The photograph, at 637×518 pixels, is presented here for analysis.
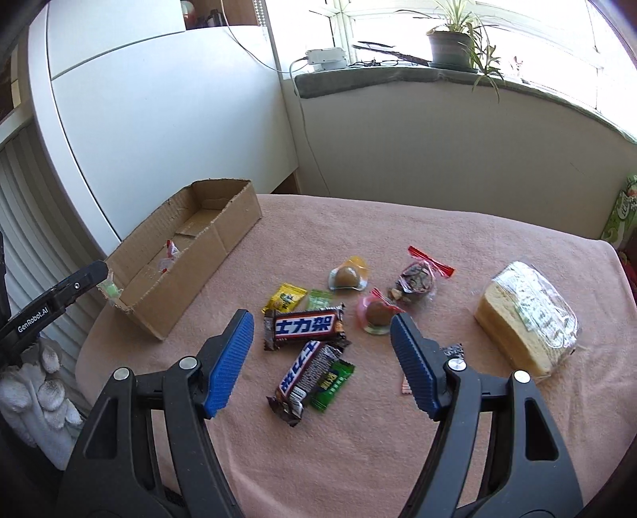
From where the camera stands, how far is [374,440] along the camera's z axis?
5.44 inches

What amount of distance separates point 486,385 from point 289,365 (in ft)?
0.551

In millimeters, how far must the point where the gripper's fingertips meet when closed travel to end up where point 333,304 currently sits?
112

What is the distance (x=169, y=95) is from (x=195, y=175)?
0.188 m

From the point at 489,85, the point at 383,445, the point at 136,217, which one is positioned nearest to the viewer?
the point at 383,445

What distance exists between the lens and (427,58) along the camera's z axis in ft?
2.291

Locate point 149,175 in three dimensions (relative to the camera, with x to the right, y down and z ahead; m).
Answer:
(-0.315, -0.141, 0.359)

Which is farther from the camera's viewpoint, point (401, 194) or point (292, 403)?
point (401, 194)

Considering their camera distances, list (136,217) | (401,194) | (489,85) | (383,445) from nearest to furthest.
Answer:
(383,445), (136,217), (489,85), (401,194)

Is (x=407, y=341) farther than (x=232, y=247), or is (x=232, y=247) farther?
(x=232, y=247)

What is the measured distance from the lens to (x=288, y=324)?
20.9cm

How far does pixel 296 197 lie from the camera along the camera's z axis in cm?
40.0

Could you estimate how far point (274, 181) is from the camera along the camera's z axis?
2.375ft

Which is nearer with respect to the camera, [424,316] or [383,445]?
[383,445]

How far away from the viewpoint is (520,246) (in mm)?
237

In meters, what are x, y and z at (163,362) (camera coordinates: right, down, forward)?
(-0.172, 0.121, 0.209)

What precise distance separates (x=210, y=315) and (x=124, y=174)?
0.303m

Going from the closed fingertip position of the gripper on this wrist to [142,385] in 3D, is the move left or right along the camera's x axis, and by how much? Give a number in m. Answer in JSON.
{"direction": "left", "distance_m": 0.060}

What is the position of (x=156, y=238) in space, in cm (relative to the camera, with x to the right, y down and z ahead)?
(-28.3, -2.3, 35.7)

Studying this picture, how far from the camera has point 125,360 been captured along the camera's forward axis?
21.0cm

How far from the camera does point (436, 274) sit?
9.58 inches

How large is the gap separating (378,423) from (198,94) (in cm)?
61.5

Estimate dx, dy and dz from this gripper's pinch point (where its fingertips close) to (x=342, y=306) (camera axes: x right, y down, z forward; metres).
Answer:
(0.019, 0.013, 0.089)

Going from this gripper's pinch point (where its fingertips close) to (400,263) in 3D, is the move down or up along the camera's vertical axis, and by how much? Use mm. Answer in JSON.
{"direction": "up", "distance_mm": 23}

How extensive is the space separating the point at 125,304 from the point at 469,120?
2.713ft

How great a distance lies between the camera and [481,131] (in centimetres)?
48.4

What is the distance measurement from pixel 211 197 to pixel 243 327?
15.00 inches
